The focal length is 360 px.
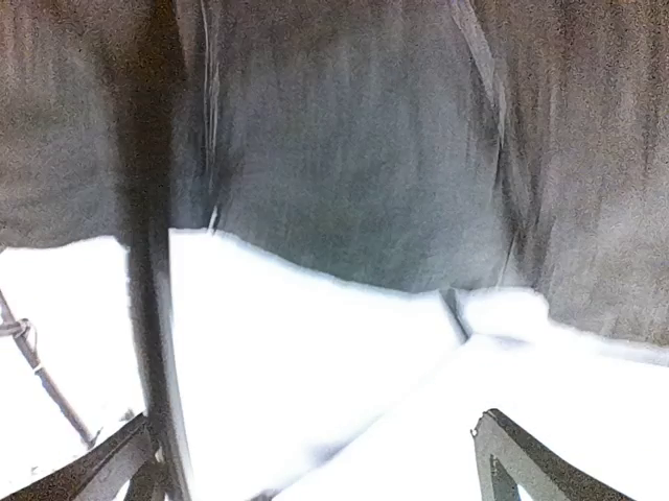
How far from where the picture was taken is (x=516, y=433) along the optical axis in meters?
0.074

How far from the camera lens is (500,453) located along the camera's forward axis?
7.6 cm

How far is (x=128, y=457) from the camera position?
67mm

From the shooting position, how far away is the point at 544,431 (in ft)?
1.628

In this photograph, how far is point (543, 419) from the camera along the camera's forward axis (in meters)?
0.523

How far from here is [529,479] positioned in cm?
6.1

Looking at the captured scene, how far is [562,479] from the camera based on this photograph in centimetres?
5.3

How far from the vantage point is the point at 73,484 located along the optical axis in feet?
0.161

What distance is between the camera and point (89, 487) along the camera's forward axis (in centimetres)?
5.1
